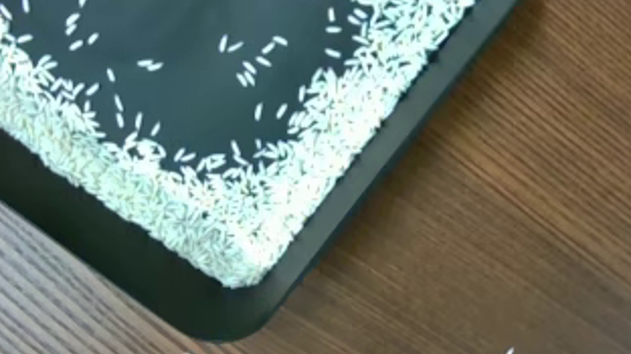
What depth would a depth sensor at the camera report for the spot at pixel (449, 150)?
26.1 cm

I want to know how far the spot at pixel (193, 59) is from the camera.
26.2 cm

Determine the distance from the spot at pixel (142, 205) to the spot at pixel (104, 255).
2.7 cm

